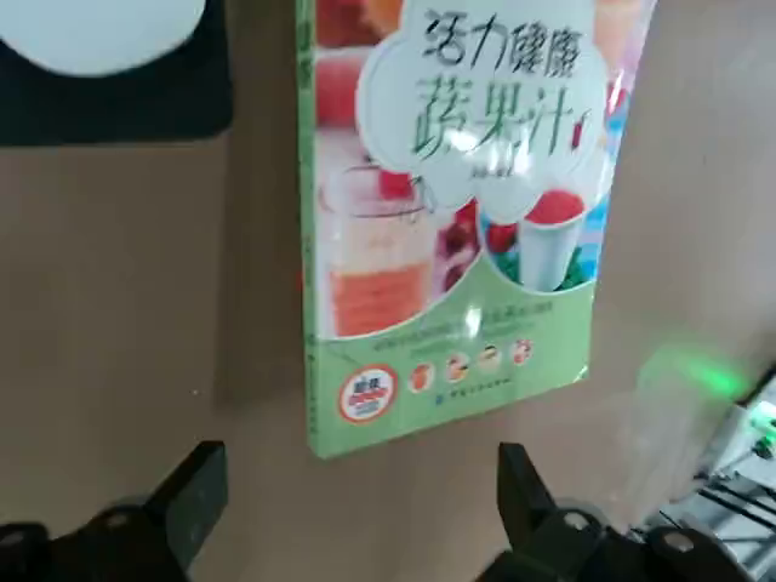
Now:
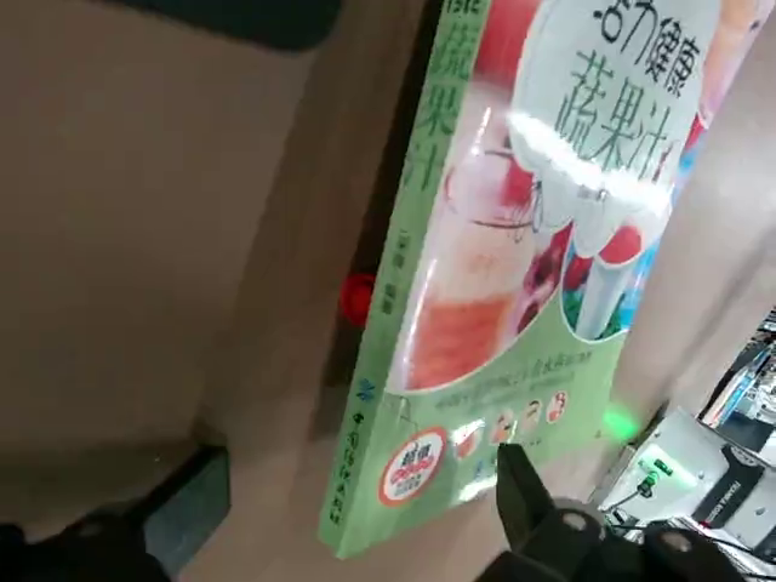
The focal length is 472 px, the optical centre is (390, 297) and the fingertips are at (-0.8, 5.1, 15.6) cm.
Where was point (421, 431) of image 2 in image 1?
[364, 367]
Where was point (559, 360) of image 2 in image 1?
[510, 311]
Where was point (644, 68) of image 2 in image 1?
[510, 68]
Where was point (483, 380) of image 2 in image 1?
[418, 328]
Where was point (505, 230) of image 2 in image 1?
[394, 217]
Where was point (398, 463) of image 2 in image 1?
[350, 391]
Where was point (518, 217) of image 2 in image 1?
[405, 206]
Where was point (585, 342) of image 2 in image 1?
[539, 294]
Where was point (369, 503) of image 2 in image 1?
[333, 420]
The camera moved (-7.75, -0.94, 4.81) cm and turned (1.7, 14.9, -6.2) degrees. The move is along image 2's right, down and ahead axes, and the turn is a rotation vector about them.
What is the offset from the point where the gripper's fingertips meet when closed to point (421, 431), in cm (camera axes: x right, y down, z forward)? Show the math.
In image 1: (364, 367)
Lens distortion: small
With the camera's turn undone = (364, 367) rotated by (-1.7, -14.9, 6.2) degrees = (227, 375)
Disparity in x = 227 − 421 = -194 px
Pixels from centre = 227 − 390 = -163 px
Depth = (focal length × move right − pixels from centre × move ahead) ÷ disparity = (472 × (-7.75) − (-163) × 4.81) ÷ (-194) = (-3658 − (-784.03)) ÷ (-194) = -2873.97 ÷ (-194) = 14.8 cm
Right of the camera = (x − centre x) × depth ÷ focal length = (421 − 390) × 14.8 ÷ 472 = 1.0 cm
Down from the camera = (y − centre y) × depth ÷ focal length = (431 − 297) × 14.8 ÷ 472 = 4.2 cm
From the fingertips = (right, down, depth) − fingertips = (1.0, 4.2, 14.8) − (-0.8, 5.1, 15.6) = (1.8, -0.9, -0.8) cm
Is that point where the fingertips would close? yes
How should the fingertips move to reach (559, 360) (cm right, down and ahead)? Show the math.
In image 1: (510, 311)
Lens distortion: small
With the camera's turn undone = (510, 311) rotated by (-1.7, -14.9, 6.2) degrees = (382, 330)
Disparity in x = 382 − 559 = -177 px
Pixels from centre = 382 − 390 = -8 px
Depth = (focal length × move right − pixels from centre × move ahead) ÷ disparity = (472 × (-7.75) − (-8) × 4.81) ÷ (-177) = (-3658 − (-38.48)) ÷ (-177) = -3619.52 ÷ (-177) = 20.4 cm
Right of the camera = (x − centre x) × depth ÷ focal length = (559 − 390) × 20.4 ÷ 472 = 7.3 cm
Down from the camera = (y − centre y) × depth ÷ focal length = (360 − 297) × 20.4 ÷ 472 = 2.7 cm
From the fingertips = (right, down, depth) − fingertips = (7.3, 2.7, 20.4) − (-0.8, 5.1, 15.6) = (8.1, -2.4, 4.8) cm
Is that point where the fingertips would close? no
